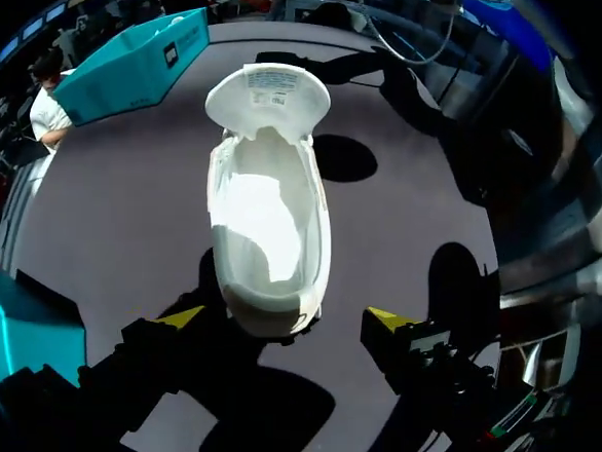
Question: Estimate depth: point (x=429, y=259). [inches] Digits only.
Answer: 9.9

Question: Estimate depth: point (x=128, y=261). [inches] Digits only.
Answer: 7.9

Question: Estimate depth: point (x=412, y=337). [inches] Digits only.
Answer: 2.5

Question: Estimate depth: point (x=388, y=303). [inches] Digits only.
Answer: 8.9

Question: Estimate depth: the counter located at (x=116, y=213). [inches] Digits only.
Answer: 8.7

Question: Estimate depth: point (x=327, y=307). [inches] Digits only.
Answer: 8.5

